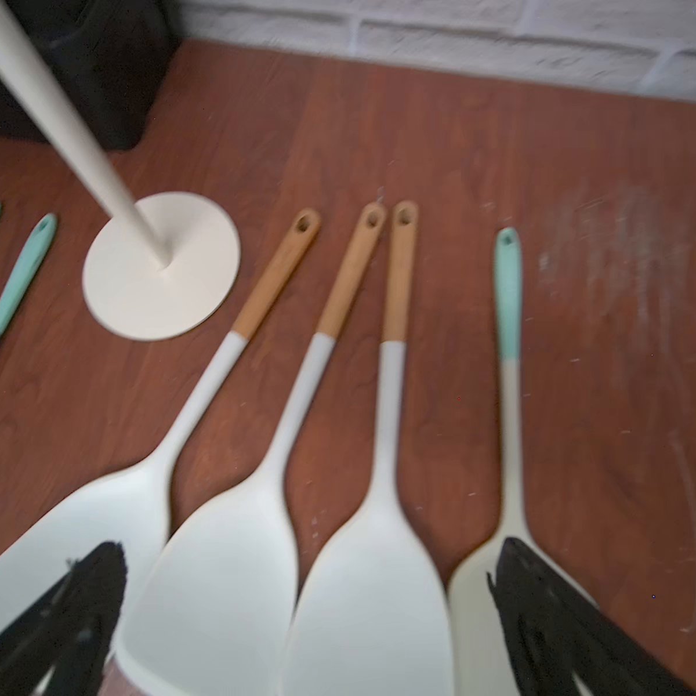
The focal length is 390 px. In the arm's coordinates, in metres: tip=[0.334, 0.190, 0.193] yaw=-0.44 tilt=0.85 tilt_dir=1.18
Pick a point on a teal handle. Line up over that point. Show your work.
Teal handle: at (42, 233)
Where the gripper would land: (325, 529)
Gap right in the picture ≈ -0.256 m
Gap up in the picture ≈ 0.225 m
Picture right, in the arm's axes = (cos(yaw), sin(yaw)) = (cos(-0.44), sin(-0.44)) = (0.905, -0.426)
Picture up, in the arm's axes = (-sin(yaw), cos(yaw)) = (0.426, 0.905)
Move = gap right * picture right + gap up * picture up = -0.256 * (0.905, -0.426) + 0.225 * (0.426, 0.905) = (-0.136, 0.313) m
New position = tip + move = (0.334, 0.190) + (-0.136, 0.313) = (0.198, 0.503) m
Distance to move = sqrt((-0.136)^2 + 0.313^2) = 0.341 m
Already lined up (within 0.02 m)? 0.341 >= 0.02, so no
